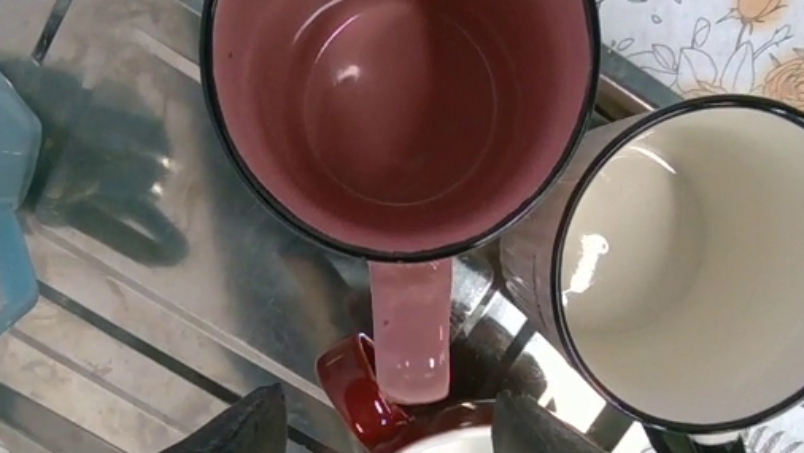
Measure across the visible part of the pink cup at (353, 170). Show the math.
Physical size ≈ 7.2 cm
Edge pixels: (239, 170), (560, 170)
Size in the image = 560 − 239 = 321 px
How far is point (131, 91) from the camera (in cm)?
26.0
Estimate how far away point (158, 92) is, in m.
0.26
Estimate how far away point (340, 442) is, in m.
0.29
